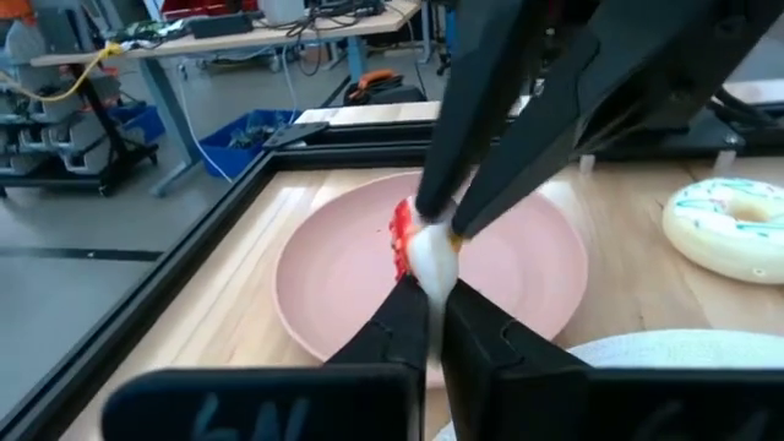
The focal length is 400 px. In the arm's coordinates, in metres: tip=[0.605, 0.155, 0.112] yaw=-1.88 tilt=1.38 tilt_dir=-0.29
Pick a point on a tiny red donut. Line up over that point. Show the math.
Tiny red donut: at (402, 234)
Spot straight below the gripper: (432, 293)
Offset right in the picture ≈ -0.006 m
Offset up in the picture ≈ 0.001 m
Picture right, in the arm's axes = (cos(yaw), sin(yaw)) = (cos(-1.88), sin(-1.88)) = (-0.304, -0.953)
Picture up, in the arm's axes = (-sin(yaw), cos(yaw)) = (0.953, -0.304)
Move = offset right × picture right + offset up × picture up = -0.006 × (-0.304, -0.953) + 0.001 × (0.953, -0.304) = (0.003, 0.005) m
Goal = tip + move = (0.605, 0.155) + (0.003, 0.005) = (0.608, 0.160) m
Distance to move = √(0.003² + 0.005²) = 0.006 m
Lined up before the move (within 0.02 m)? 0.006 < 0.02, so yes
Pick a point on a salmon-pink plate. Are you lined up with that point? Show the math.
Salmon-pink plate: at (331, 288)
Spot straight below the gripper: (432, 293)
Offset right in the picture ≈ -0.067 m
Offset up in the picture ≈ 0.125 m
Picture right, in the arm's axes = (cos(yaw), sin(yaw)) = (cos(-1.88), sin(-1.88)) = (-0.304, -0.953)
Picture up, in the arm's axes = (-sin(yaw), cos(yaw)) = (0.953, -0.304)
Move = offset right × picture right + offset up × picture up = -0.067 × (-0.304, -0.953) + 0.125 × (0.953, -0.304) = (0.139, 0.026) m
Goal = tip + move = (0.605, 0.155) + (0.139, 0.026) = (0.744, 0.181) m
Distance to move = √(0.139² + 0.026²) = 0.141 m
Lined up (within 0.02 m)? 0.141 ≥ 0.02, so no
